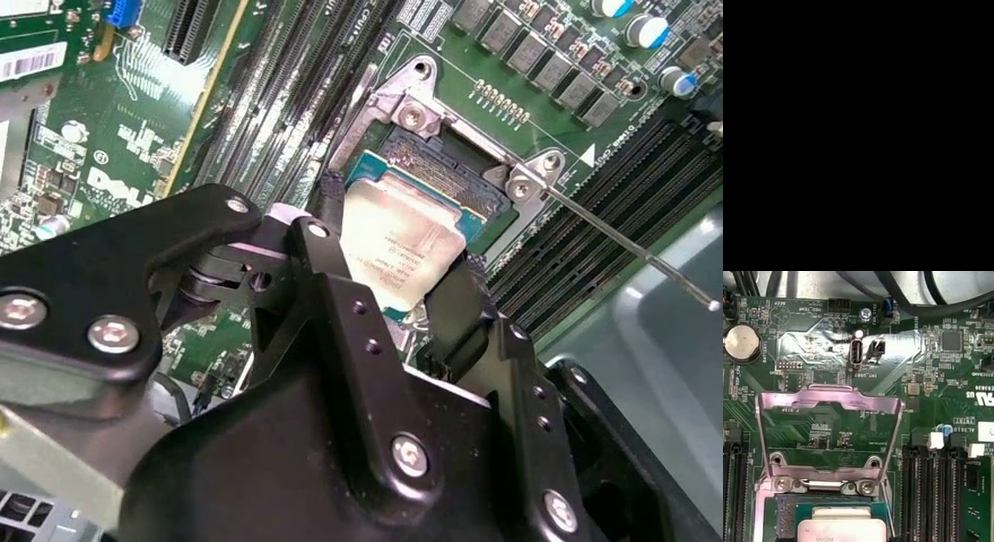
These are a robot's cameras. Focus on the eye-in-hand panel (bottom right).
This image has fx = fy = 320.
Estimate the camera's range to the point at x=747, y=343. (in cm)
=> Roughly 17.6 cm.
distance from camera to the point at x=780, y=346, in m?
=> Roughly 0.185 m.
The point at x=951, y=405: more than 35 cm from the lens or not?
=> No.
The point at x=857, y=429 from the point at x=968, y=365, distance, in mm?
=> Roughly 77 mm.
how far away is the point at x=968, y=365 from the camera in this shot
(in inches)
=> Roughly 7.8 in.
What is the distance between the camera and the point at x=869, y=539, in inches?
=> Roughly 5.8 in.
